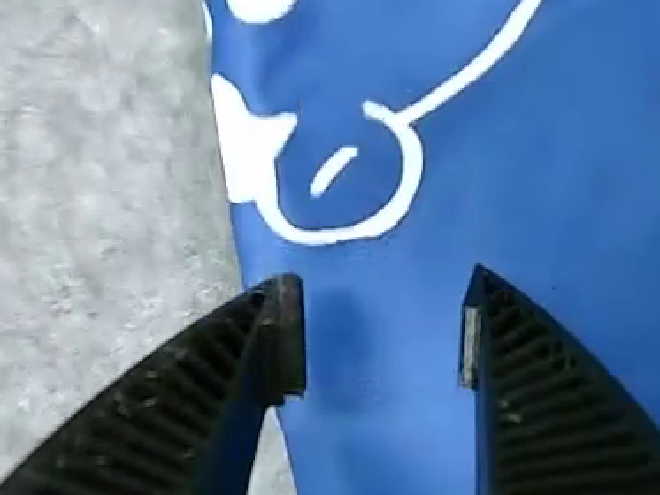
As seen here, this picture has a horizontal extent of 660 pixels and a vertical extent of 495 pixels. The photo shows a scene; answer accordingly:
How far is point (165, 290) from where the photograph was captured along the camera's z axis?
0.522ft

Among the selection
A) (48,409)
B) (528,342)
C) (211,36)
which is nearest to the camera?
(528,342)

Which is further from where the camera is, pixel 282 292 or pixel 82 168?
pixel 82 168

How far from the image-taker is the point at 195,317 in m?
0.161

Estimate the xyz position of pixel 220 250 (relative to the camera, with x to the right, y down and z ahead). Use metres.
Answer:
(-0.021, 0.000, 0.156)

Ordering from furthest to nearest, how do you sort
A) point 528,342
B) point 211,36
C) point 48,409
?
1. point 48,409
2. point 211,36
3. point 528,342

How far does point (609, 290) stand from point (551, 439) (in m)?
0.066

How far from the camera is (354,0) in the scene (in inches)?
5.54

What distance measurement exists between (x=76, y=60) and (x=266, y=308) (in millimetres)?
63

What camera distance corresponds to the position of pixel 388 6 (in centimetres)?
14.1

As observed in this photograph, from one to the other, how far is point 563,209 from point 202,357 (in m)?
0.075

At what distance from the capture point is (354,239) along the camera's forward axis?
0.152 metres

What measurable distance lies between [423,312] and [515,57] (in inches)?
2.00

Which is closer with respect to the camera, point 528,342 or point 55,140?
point 528,342

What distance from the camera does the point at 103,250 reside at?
15.7cm

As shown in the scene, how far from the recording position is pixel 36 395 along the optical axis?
16.7 centimetres

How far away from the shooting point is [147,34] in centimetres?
14.6

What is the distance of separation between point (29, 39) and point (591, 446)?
11.9 centimetres

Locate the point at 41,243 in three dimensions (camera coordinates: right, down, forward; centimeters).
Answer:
(-5.6, -0.1, 15.8)

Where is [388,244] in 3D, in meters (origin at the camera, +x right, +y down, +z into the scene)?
(0.011, -0.001, 0.152)

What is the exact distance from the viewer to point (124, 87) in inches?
5.85

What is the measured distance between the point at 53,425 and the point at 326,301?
63mm
